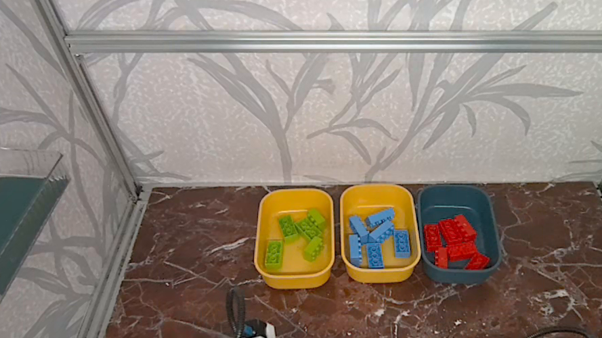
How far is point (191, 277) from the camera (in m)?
1.066
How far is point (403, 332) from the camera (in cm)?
98.2
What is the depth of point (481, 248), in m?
1.094
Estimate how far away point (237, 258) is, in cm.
109.7
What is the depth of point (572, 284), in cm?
105.3
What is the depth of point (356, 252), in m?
1.067
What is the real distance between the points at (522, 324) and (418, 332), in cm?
21.0
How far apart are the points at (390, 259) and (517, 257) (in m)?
0.280
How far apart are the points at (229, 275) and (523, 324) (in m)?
0.615
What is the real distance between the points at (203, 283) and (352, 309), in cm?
32.3
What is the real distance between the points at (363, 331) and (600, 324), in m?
0.473
